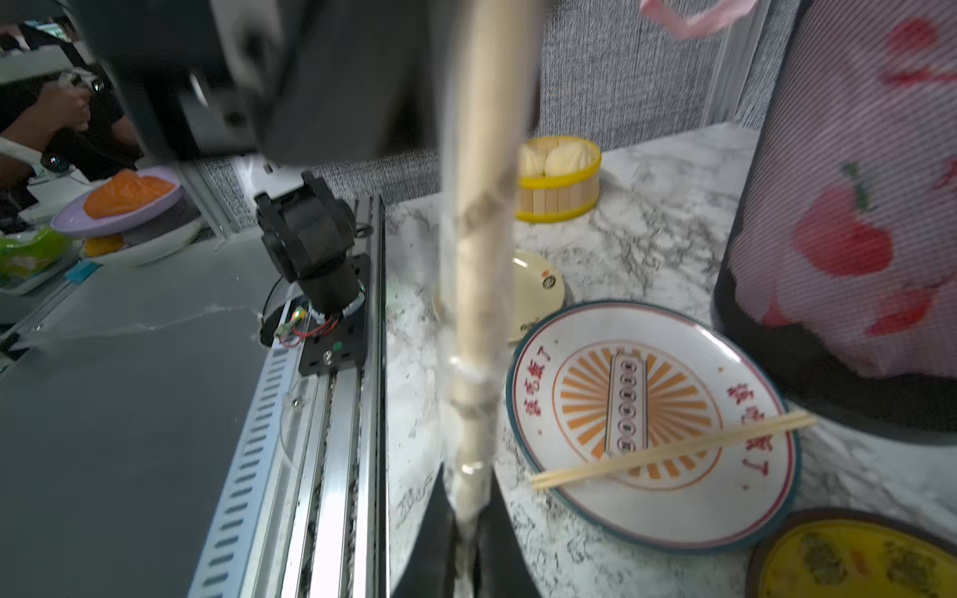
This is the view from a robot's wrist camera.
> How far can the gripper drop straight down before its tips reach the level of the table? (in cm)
The drop is 17.0 cm.
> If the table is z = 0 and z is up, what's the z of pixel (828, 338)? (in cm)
Its height is 6.5 cm.
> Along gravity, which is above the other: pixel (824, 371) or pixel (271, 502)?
Pixel (824, 371) is higher.
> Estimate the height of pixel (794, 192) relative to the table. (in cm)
It's 14.8 cm up.
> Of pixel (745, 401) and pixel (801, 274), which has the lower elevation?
It's pixel (745, 401).
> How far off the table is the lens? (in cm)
The camera is at 26.9 cm.
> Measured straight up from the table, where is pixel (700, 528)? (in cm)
It's 1.8 cm up.
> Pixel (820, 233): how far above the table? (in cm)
Its height is 13.3 cm.
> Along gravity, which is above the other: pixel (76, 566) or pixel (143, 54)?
Pixel (143, 54) is higher.
